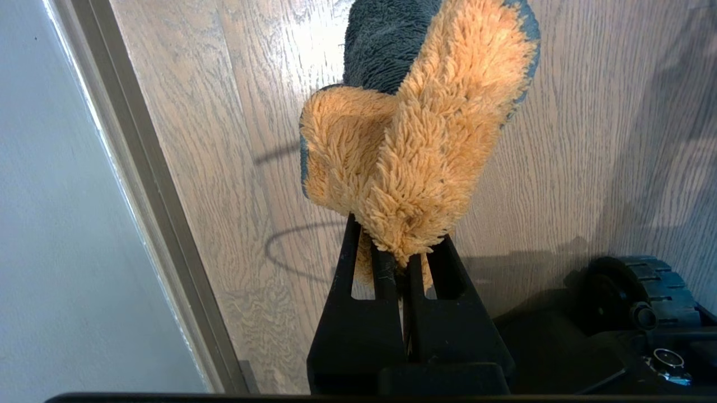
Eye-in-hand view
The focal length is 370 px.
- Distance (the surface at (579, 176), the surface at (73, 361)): 25 inches
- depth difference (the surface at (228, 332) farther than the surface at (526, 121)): 6 inches
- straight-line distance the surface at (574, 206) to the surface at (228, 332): 23 inches
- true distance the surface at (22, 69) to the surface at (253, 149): 9 inches
